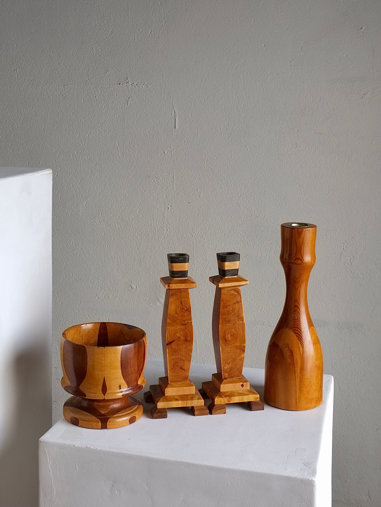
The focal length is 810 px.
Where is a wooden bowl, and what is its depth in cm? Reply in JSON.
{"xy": [102, 373], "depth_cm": 102.0}
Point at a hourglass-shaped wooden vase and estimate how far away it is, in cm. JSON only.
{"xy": [294, 330], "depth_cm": 108.7}
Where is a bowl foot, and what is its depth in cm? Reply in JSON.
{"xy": [102, 412], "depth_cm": 105.1}
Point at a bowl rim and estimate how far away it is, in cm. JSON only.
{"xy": [106, 322], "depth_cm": 110.1}
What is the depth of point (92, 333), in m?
1.11
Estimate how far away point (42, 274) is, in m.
1.22
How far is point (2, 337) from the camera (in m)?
1.10
